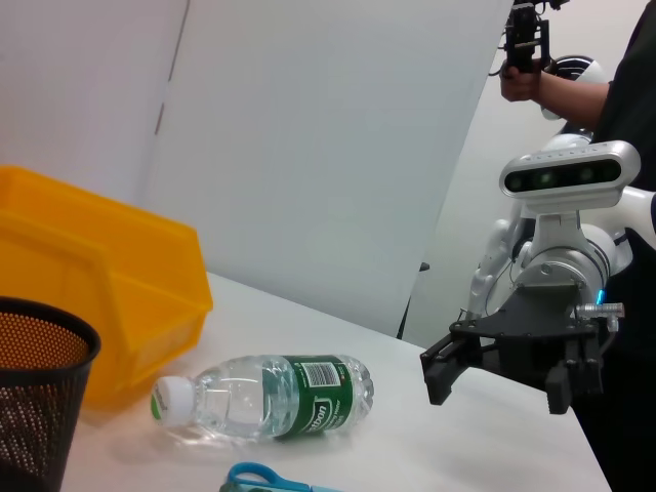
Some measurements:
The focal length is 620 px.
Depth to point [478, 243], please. 99.4 inches
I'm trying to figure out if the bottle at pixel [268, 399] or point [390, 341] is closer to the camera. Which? the bottle at pixel [268, 399]
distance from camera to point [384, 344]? 30.5 inches
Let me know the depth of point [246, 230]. 34.4 inches
